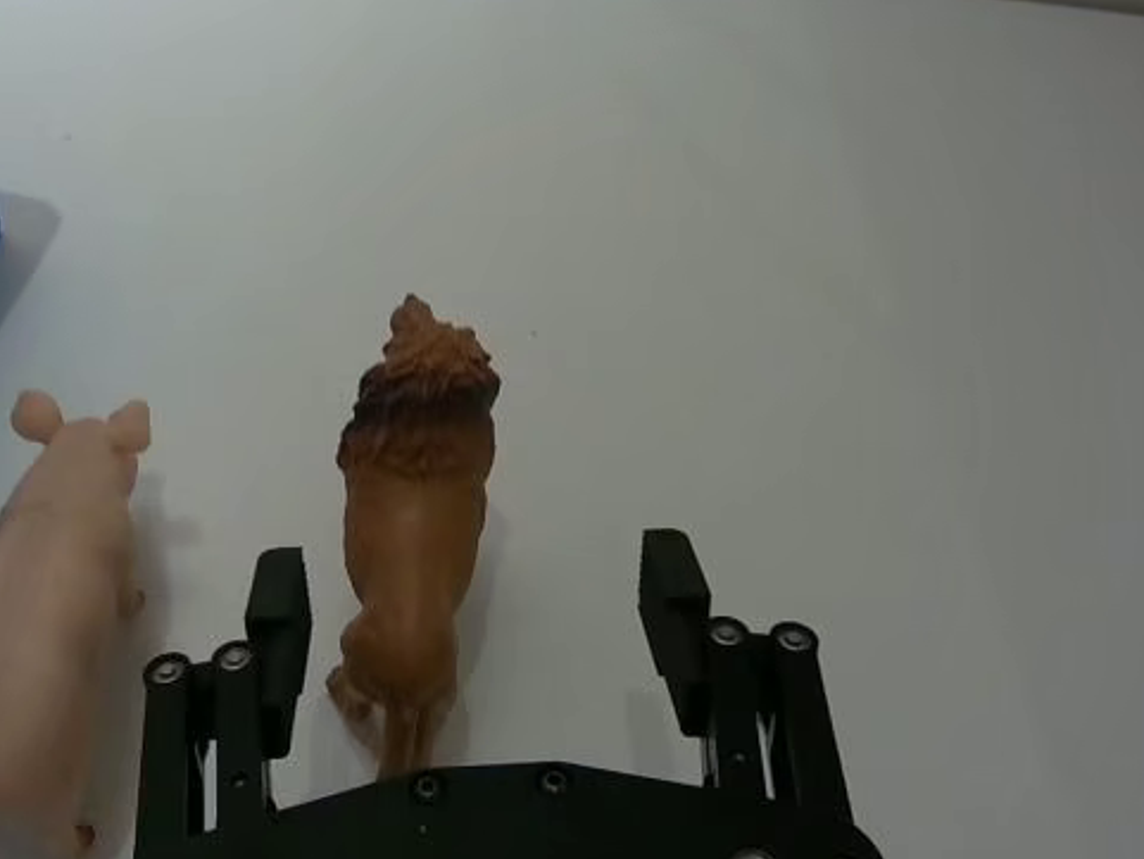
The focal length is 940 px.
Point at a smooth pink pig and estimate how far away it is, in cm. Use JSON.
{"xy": [24, 591], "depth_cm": 17.5}
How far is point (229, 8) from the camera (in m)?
0.424
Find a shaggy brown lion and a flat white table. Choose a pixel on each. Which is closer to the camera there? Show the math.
Shaggy brown lion: at (410, 508), depth ≈ 18.0 cm
Flat white table: at (878, 234), depth ≈ 36.4 cm
Depths: 18.0 < 36.4
Closer: shaggy brown lion
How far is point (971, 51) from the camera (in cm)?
46.7
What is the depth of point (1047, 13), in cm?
50.3
